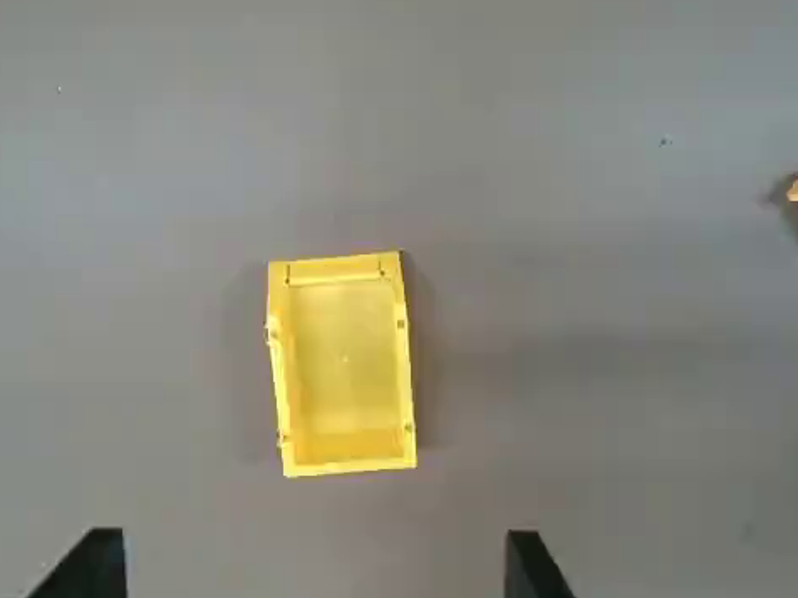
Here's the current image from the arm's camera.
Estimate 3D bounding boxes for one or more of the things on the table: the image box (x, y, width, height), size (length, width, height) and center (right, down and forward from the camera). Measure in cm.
yellow plastic box: [267, 251, 149, 226], [18.3, 11.6, 7.0], [-4.9, 5.7, 57.0] cm

